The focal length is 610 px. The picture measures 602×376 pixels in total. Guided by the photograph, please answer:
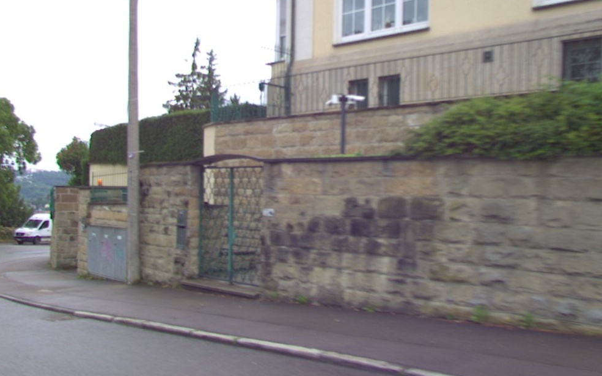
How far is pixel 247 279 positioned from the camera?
12045mm

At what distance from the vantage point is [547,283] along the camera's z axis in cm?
747

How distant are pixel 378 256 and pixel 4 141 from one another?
44398 mm

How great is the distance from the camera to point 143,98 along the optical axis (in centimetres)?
1344

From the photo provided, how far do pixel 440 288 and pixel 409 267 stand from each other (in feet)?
1.81

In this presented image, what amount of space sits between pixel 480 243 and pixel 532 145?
143cm

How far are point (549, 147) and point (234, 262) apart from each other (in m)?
6.28

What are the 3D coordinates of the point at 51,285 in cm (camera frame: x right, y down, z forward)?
(-595, 229, 1463)

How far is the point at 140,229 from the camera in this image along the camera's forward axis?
44.3 feet

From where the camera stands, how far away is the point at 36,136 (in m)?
52.5

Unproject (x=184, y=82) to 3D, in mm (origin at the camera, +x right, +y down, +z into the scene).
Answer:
(-8372, -7363, 44070)

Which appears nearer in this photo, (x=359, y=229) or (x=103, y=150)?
(x=359, y=229)

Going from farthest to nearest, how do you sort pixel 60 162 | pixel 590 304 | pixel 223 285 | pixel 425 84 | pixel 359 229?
pixel 60 162
pixel 425 84
pixel 223 285
pixel 359 229
pixel 590 304

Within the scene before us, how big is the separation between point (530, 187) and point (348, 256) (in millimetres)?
2995

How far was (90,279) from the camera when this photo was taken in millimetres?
15872

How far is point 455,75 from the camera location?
1351cm

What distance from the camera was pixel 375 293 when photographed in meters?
9.11

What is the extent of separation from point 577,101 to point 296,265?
497 centimetres

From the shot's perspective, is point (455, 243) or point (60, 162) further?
point (60, 162)

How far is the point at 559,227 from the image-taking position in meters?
7.39

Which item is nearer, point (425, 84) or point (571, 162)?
point (571, 162)

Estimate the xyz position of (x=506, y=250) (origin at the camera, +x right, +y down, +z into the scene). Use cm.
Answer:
(264, 78, 777)

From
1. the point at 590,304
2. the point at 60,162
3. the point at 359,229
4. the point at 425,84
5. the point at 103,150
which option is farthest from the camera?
the point at 60,162
